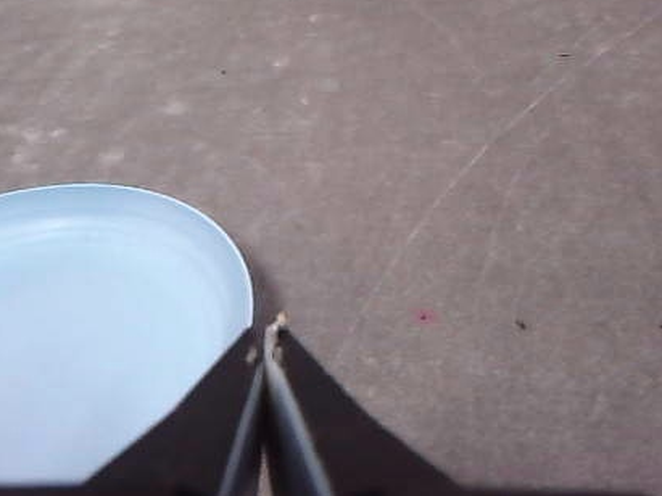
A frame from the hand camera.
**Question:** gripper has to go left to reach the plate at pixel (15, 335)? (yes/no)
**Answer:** Yes.

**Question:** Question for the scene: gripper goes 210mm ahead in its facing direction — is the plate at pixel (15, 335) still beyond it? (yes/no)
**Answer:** No.

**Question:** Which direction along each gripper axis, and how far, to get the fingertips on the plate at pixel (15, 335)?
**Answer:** Left by 106mm, then down by 91mm, then forward by 154mm.

